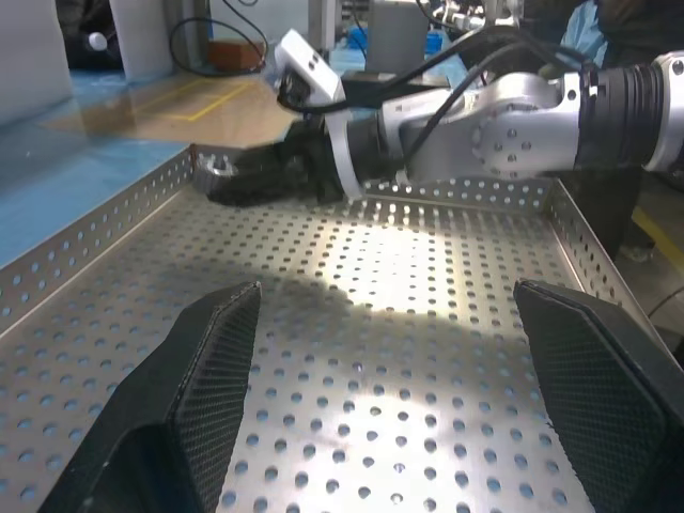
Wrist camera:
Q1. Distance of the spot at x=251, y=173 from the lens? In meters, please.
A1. 0.318 meters

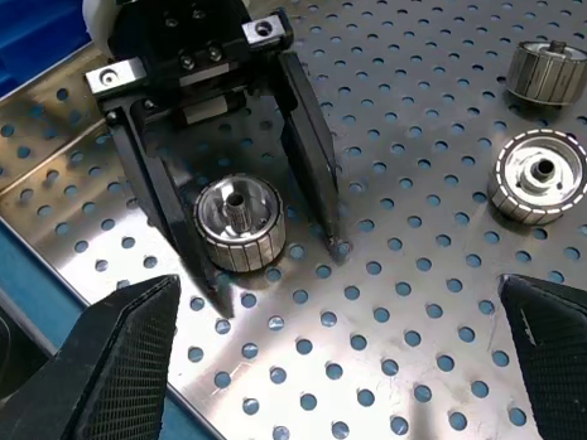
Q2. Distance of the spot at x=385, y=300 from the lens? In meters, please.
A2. 0.203 meters

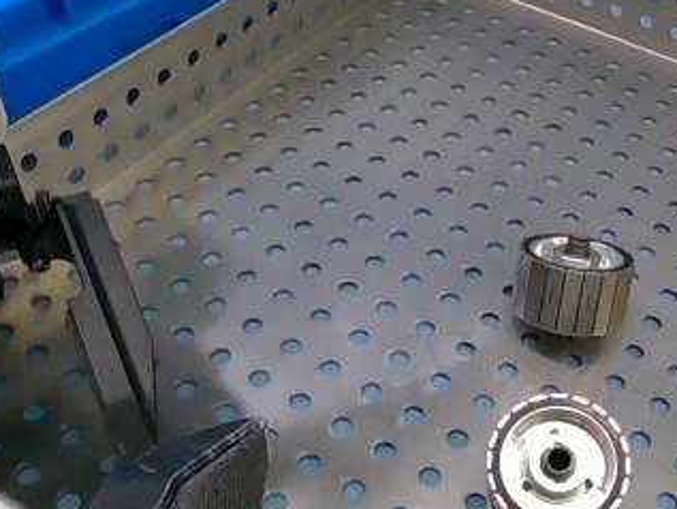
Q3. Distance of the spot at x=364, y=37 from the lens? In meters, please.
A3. 0.385 meters

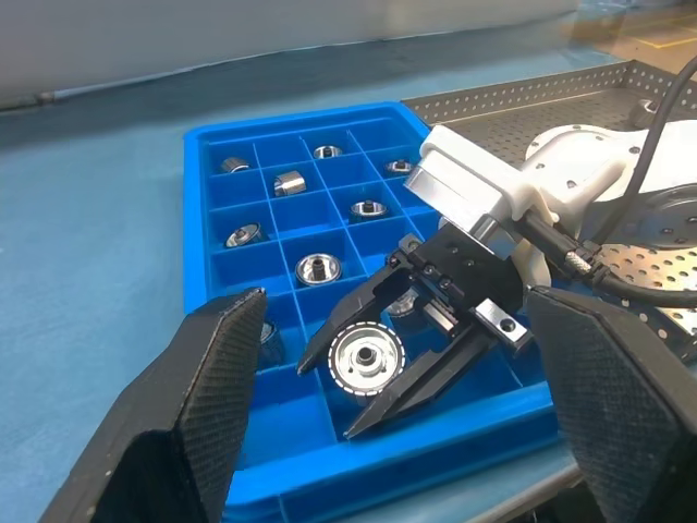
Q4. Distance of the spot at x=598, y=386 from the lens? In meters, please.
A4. 0.075 meters

